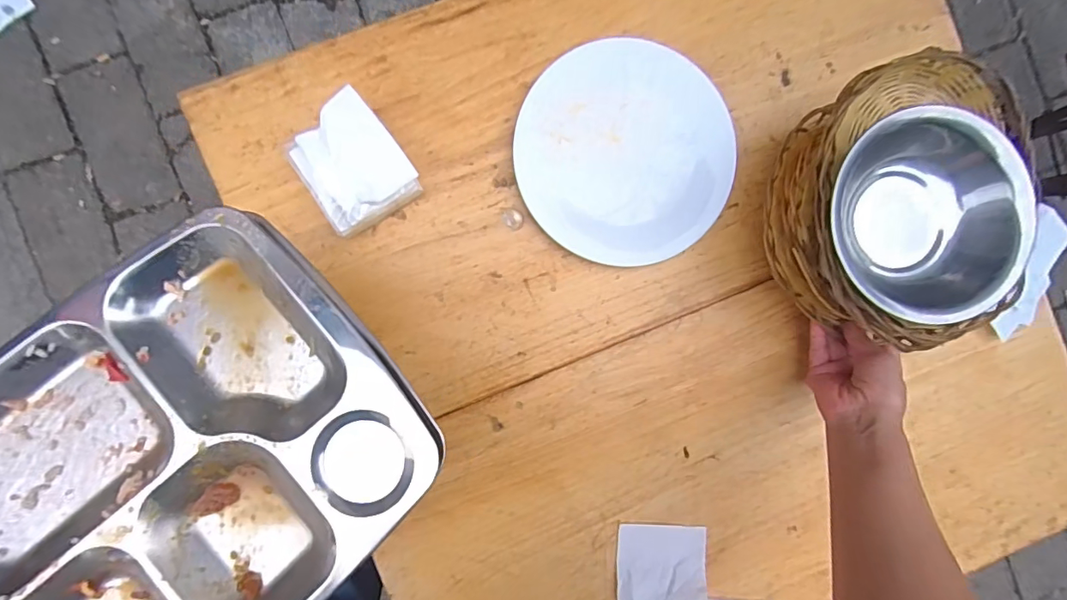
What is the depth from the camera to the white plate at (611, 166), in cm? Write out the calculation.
Edge pixels: (624, 37), (624, 268)
Actual span across the view ≈ 23.3 cm
Span in the image = 268 − 37 = 231 px
Focal length ≈ 490 px
Distance = focal length × actual span / span in the image = 490 × 23.3 / 231 = 49.4 cm
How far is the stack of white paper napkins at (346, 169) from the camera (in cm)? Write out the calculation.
Edge pixels: (322, 106), (394, 211)
Actual span across the view ≈ 11.7 cm
Span in the image = √((394 − 322)² + (211 − 106)²) = 127 px
Distance = focal length × actual span / span in the image = 490 × 11.7 / 127 = 45.1 cm
